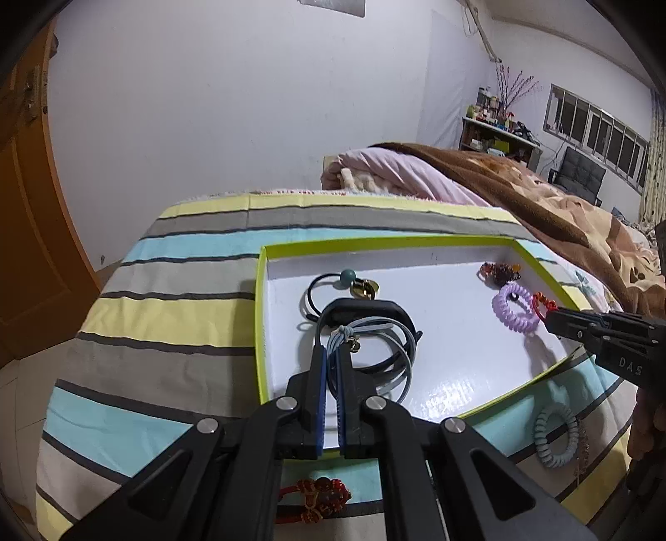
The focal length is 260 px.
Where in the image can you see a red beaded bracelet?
(320, 501)

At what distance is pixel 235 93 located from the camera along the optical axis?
2.610ft

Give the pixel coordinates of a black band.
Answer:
(367,311)

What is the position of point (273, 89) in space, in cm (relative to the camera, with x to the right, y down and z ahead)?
(-24.7, -87.5, 87.0)

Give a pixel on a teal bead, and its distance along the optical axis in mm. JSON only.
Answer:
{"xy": [347, 276], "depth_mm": 202}

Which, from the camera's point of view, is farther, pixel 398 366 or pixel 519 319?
pixel 519 319

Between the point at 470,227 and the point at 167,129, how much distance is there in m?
1.09

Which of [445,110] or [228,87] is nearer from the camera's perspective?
[228,87]

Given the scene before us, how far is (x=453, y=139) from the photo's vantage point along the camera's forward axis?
180.0 cm

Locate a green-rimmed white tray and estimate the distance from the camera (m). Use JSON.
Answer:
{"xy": [262, 299], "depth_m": 0.157}

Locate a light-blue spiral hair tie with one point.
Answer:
(555, 434)

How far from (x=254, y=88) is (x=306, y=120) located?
0.32 metres

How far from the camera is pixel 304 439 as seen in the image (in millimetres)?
64

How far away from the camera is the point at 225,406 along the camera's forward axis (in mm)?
128

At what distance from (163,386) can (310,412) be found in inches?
4.62

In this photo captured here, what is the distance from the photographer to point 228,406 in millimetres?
128

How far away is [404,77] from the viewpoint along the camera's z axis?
116.1 cm

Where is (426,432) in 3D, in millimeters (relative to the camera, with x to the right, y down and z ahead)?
(29, 44, 64)

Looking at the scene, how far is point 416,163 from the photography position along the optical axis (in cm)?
53.4

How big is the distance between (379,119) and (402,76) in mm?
366

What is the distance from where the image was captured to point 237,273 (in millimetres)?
215

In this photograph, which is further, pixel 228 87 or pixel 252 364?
pixel 228 87

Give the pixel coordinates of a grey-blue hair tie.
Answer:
(403,351)
